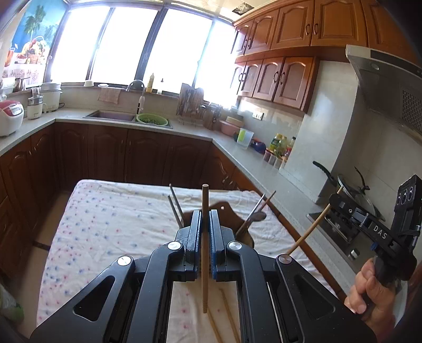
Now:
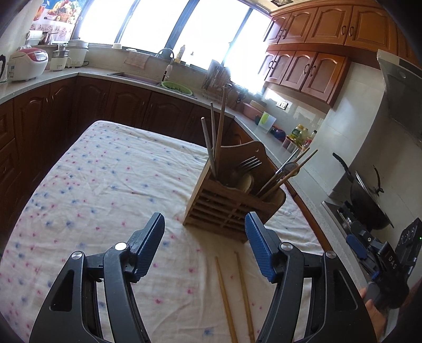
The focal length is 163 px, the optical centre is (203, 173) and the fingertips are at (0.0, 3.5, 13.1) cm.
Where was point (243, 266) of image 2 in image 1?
[228, 299]
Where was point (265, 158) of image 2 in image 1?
[230, 213]
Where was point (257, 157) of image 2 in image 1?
[222, 214]
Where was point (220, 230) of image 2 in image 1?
[204, 275]
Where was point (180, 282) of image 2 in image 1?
[177, 321]
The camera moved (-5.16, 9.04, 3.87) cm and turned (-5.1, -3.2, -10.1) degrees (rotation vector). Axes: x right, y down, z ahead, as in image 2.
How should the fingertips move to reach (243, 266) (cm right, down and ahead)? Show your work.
Match in image 1: (228, 299)
Lens distortion: too large to triangulate
Estimated depth: about 26.7 cm
Right of the camera: about 7.6 cm
Down from the camera: about 17.7 cm
From the fingertips = (right, down, depth) - fingertips = (7.6, 17.7, 26.7) - (0.0, 3.5, 13.1) = (7.6, 14.2, 13.6) cm
Would closing now pinch that exact spot? no
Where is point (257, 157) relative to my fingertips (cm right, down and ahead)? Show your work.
Match in image 1: (222, 214)
Lens distortion: small
Without the rotation = (222, 214) rotated by (5.1, 3.2, 10.1) degrees = (225, 203)
Shift in y = 203 - 157 = 46 px
Pixels from centre = 203 - 173 = 30 px
Depth = (focal length * move down - pixels from centre * move ahead) / shift = (163 * 9.04 - 30 * 3.87) / 46 = (1473.52 - 116.1) / 46 = 1357.42 / 46 = 29.5 cm
Right of the camera: about 10.2 cm
Down from the camera: about -3.0 cm
From the fingertips = (right, down, depth) - fingertips = (10.2, -3.0, 29.5) - (0.0, 3.5, 13.1) = (10.2, -6.5, 16.4) cm
Would closing now pinch that exact spot? no
